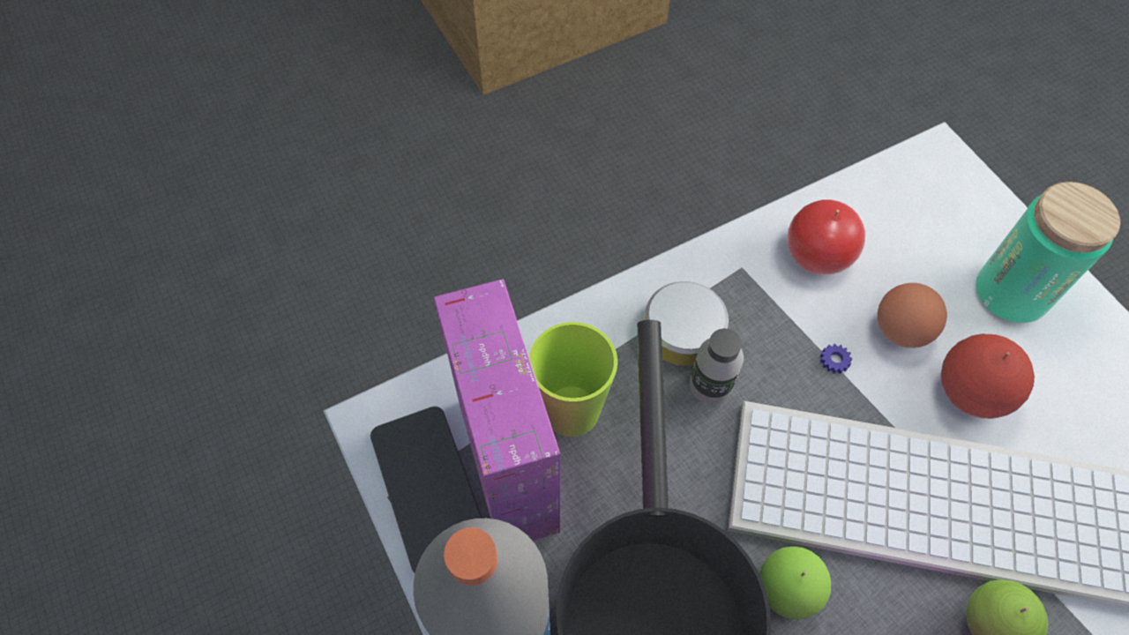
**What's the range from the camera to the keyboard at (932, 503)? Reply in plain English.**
Around 84.1 cm.

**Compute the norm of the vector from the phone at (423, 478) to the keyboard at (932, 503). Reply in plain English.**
Straight line: 47.7 cm.

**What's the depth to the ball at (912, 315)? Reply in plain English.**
The camera is 89.0 cm from the ball at (912, 315).

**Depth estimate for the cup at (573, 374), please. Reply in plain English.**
Depth: 89.2 cm.

